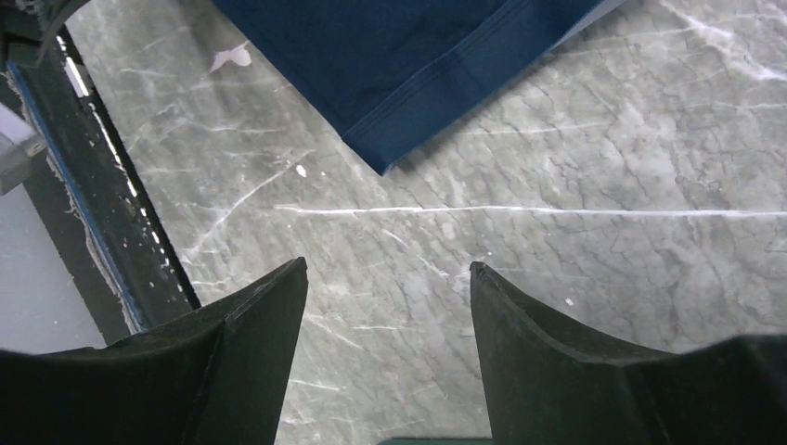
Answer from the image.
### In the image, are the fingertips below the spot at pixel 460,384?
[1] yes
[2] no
[2]

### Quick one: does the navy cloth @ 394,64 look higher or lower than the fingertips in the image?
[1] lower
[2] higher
[2]

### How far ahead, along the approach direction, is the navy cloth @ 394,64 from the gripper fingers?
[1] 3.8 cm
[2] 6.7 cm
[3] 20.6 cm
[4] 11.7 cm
[4]

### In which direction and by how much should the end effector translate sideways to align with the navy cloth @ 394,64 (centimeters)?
Right: 0.2 cm

